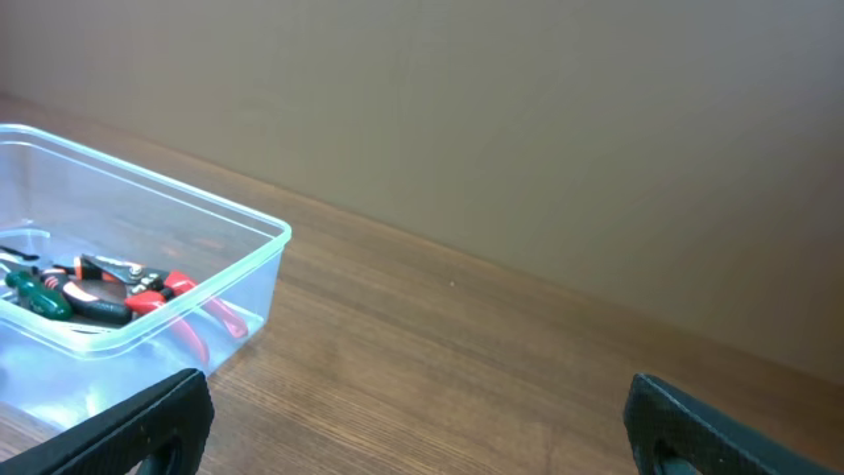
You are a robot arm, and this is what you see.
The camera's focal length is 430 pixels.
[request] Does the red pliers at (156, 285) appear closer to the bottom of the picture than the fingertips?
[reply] no
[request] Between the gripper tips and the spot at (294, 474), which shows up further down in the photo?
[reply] the spot at (294, 474)
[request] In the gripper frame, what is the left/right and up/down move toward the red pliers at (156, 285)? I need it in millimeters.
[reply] left by 227; down by 119
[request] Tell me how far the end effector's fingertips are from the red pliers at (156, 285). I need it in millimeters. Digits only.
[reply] 352
